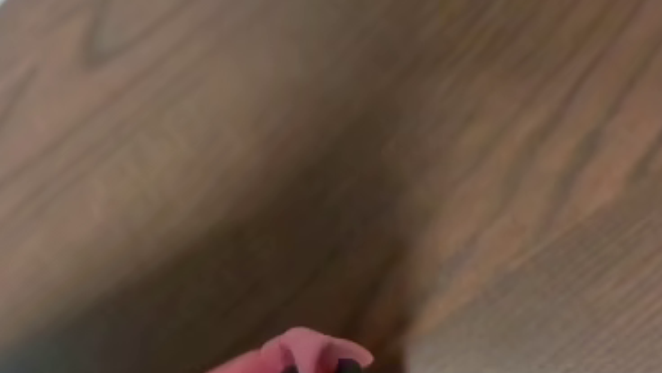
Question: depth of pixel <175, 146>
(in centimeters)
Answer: 34.9 cm

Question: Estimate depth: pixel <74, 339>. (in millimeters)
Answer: 357 mm

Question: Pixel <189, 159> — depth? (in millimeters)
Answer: 344 mm

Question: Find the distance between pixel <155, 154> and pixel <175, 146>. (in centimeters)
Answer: 1.4 cm

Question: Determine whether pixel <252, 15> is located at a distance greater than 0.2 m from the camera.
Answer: yes

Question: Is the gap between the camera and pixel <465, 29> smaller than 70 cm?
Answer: yes

